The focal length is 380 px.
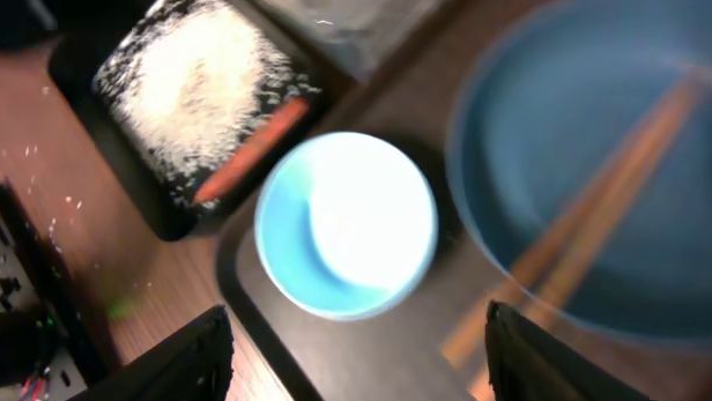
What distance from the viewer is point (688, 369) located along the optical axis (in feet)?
0.712

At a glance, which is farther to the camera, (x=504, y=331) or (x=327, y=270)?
(x=327, y=270)

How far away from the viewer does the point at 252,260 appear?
308mm

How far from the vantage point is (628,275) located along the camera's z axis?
22.8cm

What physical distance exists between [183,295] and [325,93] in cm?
21.4

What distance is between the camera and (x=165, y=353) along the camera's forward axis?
0.231 ft

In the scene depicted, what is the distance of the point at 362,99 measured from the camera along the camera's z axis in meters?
0.299

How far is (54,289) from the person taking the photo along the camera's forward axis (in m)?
0.360

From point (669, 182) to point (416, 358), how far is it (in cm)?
19.7

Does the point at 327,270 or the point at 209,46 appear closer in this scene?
the point at 327,270

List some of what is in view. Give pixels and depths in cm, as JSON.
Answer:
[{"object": "pale blue bowl", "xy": [345, 222], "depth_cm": 29.0}, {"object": "brown serving tray", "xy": [365, 363], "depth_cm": 26.8}]

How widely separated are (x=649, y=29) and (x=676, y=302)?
0.164m

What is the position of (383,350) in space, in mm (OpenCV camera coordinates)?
(19, 107, 266)

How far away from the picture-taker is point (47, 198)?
397 mm

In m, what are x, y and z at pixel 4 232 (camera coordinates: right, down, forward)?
(-0.365, 0.034, 0.379)

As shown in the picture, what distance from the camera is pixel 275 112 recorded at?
0.303m

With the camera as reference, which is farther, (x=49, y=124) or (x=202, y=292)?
(x=49, y=124)

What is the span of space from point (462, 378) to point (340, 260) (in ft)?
0.381
